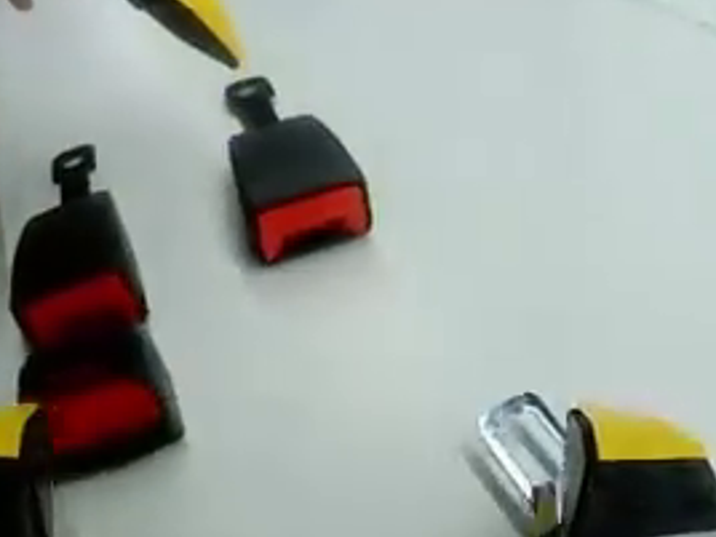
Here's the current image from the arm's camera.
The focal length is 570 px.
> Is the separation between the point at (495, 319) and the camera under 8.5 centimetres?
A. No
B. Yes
A.
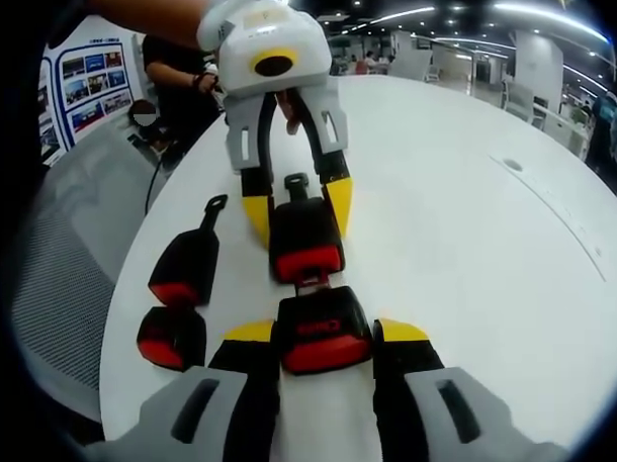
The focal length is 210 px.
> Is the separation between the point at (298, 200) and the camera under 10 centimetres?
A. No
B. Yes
A.
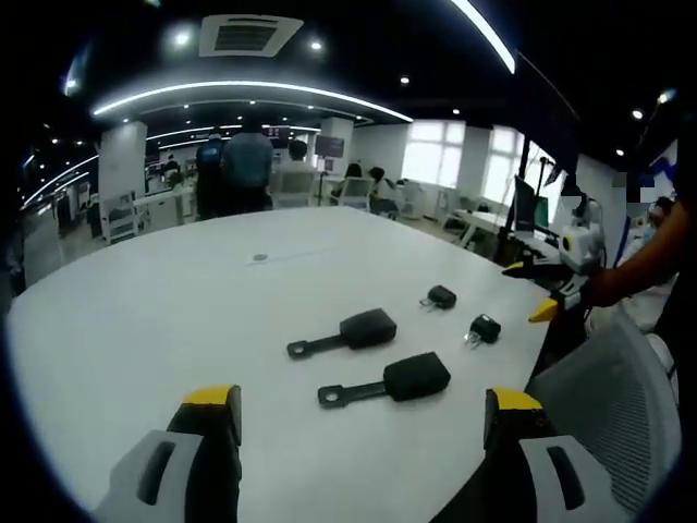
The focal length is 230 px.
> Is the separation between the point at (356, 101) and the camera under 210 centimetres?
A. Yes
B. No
B.
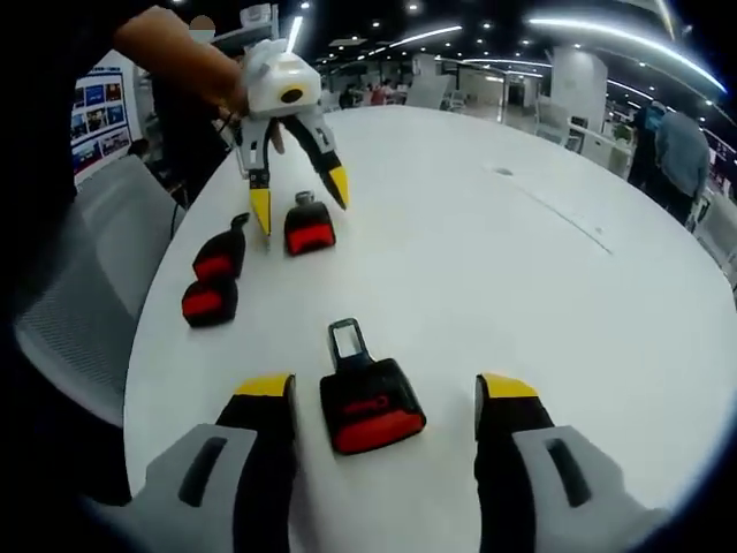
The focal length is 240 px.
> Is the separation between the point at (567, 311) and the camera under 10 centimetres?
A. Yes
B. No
B.
